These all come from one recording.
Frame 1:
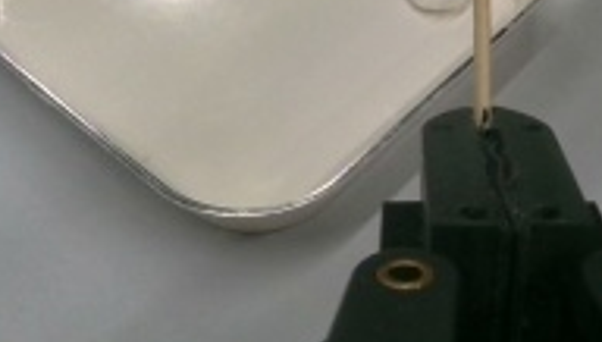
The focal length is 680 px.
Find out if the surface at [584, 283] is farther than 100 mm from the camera no
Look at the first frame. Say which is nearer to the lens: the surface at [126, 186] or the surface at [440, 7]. That's the surface at [126, 186].
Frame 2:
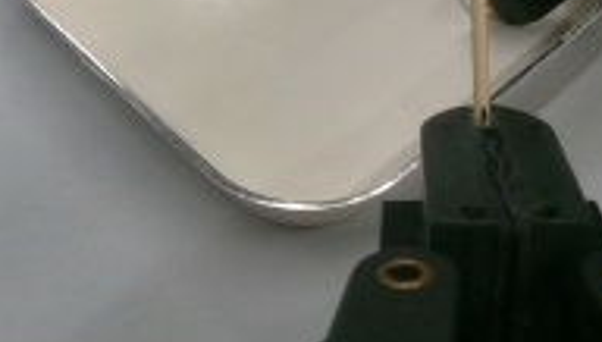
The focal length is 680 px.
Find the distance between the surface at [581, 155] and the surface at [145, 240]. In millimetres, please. roughly 118 mm
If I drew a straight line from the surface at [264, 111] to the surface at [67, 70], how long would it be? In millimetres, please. ~57 mm
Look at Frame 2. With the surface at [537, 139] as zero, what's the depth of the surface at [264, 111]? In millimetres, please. The surface at [264, 111] is 89 mm farther back.
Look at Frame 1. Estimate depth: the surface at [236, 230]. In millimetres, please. 172 mm.
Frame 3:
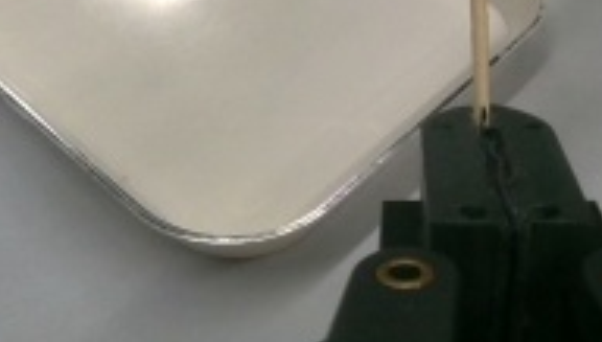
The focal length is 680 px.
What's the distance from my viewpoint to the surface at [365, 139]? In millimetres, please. 192 mm from the camera.
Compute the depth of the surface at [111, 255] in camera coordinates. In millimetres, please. Its depth is about 171 mm.
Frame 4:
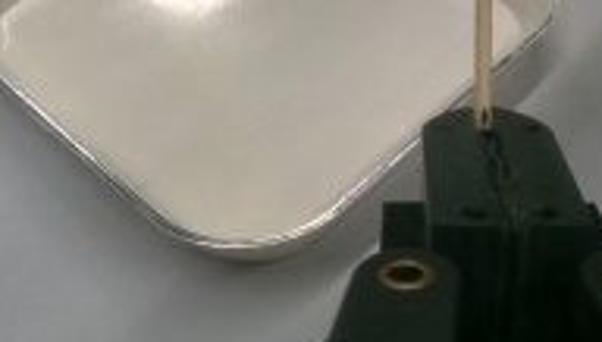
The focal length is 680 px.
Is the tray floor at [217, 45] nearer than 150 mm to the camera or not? no
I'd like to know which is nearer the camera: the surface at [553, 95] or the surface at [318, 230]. That would be the surface at [318, 230].
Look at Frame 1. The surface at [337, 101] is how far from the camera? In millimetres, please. Looks like 199 mm.
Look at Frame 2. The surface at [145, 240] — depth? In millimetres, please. 166 mm.
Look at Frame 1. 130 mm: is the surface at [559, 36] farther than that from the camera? yes
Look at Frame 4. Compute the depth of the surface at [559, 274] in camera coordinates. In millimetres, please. Somewhere near 77 mm.
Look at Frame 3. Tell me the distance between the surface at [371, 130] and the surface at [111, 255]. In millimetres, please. About 75 mm.
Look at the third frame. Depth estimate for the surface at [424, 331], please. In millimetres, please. 64 mm from the camera.
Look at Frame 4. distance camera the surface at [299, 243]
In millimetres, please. The surface at [299, 243] sits about 160 mm away.
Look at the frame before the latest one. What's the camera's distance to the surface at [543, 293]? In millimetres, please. Roughly 78 mm from the viewpoint.
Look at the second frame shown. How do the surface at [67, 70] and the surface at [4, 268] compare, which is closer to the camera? The surface at [4, 268] is the nearer one.
